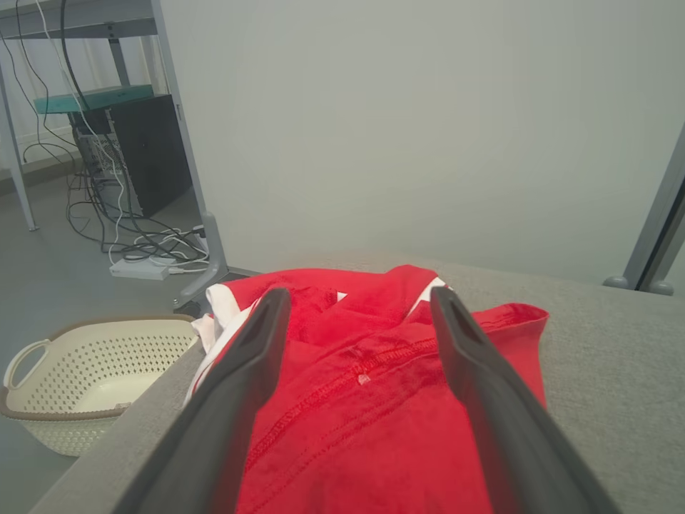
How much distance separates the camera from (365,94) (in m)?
0.62

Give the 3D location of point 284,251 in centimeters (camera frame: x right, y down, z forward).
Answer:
(-14.0, -1.2, 87.0)

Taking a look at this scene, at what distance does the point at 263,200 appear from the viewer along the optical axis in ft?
2.68

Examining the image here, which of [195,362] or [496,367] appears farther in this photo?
[195,362]

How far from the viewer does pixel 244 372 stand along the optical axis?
7.6cm

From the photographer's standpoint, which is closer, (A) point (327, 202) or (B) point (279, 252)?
(A) point (327, 202)

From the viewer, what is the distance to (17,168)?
1.21 m

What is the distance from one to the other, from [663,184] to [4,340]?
4.590 feet

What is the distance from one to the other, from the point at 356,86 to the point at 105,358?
29.22 inches

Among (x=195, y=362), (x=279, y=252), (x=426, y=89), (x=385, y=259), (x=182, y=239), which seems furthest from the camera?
(x=182, y=239)

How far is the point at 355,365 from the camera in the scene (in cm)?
17.8

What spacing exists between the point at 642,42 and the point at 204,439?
2.184 ft

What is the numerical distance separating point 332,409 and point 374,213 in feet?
1.93

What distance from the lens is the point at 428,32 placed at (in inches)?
21.17

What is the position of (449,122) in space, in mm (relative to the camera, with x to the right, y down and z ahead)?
(182, -229, 589)

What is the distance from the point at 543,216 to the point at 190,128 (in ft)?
2.47

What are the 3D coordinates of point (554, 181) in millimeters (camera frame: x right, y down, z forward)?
(356, -126, 568)

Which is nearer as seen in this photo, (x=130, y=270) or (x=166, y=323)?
(x=166, y=323)

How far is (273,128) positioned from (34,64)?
131.9 cm

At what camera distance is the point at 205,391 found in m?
0.07

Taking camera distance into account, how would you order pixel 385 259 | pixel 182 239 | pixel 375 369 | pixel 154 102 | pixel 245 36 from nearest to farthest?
pixel 375 369, pixel 385 259, pixel 245 36, pixel 182 239, pixel 154 102

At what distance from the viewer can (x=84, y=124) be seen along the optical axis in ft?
4.02

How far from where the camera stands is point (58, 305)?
981 mm
